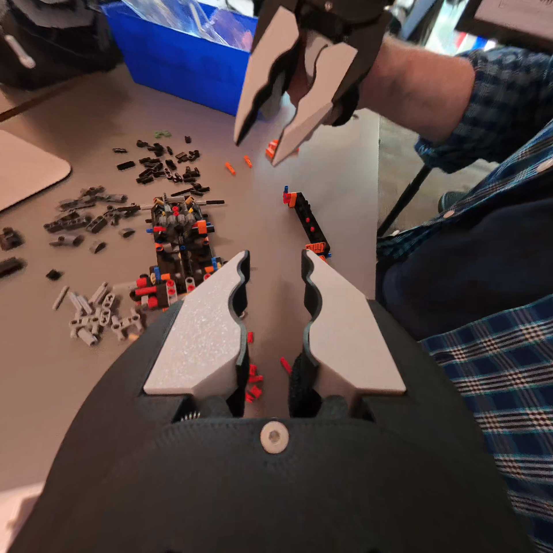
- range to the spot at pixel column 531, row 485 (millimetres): 128
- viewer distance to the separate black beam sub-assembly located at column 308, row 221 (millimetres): 294
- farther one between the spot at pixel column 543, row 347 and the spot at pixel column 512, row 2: spot at pixel column 512, row 2
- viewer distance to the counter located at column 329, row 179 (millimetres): 385
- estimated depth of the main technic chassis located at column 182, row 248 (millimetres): 229
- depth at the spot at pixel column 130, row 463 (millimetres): 45
